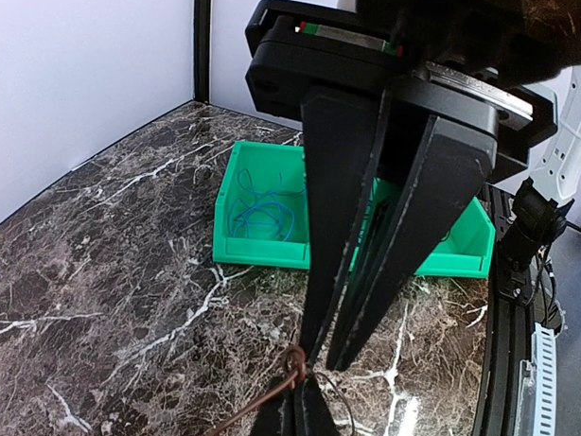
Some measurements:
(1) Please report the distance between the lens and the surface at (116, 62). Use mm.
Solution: It's 528 mm away.
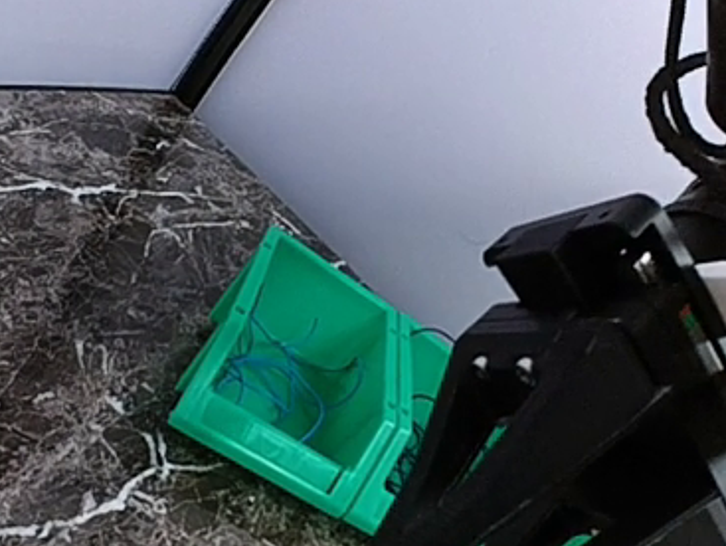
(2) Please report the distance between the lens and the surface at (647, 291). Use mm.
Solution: It's 143 mm away.
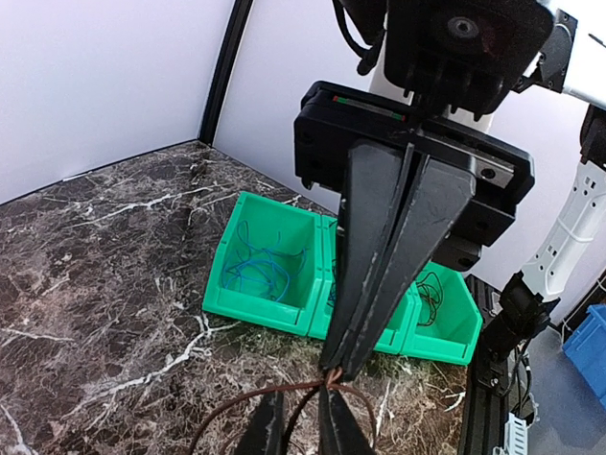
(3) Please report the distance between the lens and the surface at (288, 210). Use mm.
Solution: It's 462 mm away.
